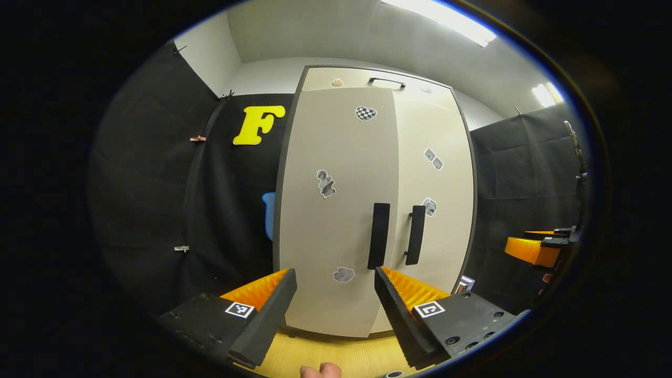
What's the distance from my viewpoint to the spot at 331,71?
421 mm
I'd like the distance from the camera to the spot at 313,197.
363 mm
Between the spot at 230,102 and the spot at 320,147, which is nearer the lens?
the spot at 320,147
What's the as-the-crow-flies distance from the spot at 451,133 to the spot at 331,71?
436 mm
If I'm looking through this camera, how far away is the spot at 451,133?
370 mm
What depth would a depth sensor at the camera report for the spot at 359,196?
343 mm
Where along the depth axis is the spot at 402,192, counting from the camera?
358 mm
